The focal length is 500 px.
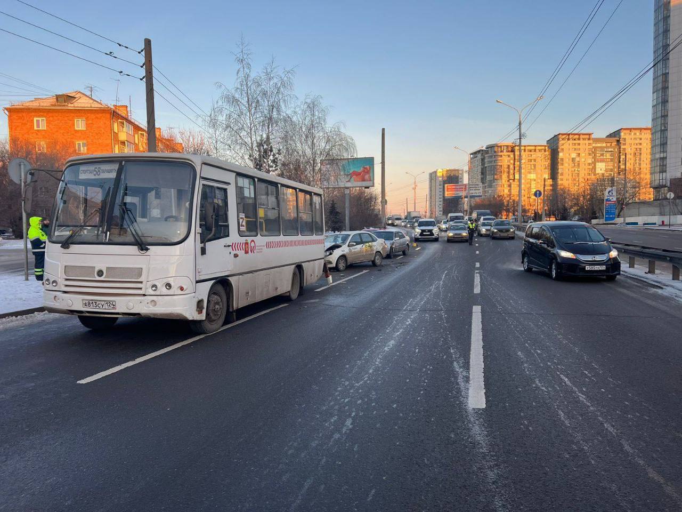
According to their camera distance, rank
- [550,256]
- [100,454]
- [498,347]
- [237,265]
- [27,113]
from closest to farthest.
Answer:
1. [100,454]
2. [498,347]
3. [237,265]
4. [550,256]
5. [27,113]

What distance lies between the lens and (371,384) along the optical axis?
5152mm

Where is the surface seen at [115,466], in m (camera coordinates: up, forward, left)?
(-1.44, 3.44, 1.55)

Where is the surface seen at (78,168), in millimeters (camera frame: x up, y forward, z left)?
(1281, 7316, 3834)

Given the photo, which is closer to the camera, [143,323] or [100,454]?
[100,454]

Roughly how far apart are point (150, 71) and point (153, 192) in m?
10.1

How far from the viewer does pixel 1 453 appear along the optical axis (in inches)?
144

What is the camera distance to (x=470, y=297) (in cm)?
1141

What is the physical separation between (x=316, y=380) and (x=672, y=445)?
316 cm

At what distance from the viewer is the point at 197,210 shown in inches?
279

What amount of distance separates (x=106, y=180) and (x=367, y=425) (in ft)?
17.2

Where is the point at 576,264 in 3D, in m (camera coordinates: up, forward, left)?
(-0.25, 13.98, -6.57)

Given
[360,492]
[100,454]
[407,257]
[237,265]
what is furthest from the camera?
[407,257]

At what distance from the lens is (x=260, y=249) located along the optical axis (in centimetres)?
930

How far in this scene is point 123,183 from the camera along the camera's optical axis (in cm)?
704

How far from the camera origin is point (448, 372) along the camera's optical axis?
559cm

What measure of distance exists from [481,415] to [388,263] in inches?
703

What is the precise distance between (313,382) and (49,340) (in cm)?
448

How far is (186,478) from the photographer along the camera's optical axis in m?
3.27

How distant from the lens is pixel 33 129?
63.3 m

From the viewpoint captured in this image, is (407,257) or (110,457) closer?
(110,457)

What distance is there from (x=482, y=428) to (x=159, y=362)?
3909mm

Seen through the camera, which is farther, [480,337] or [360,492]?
[480,337]
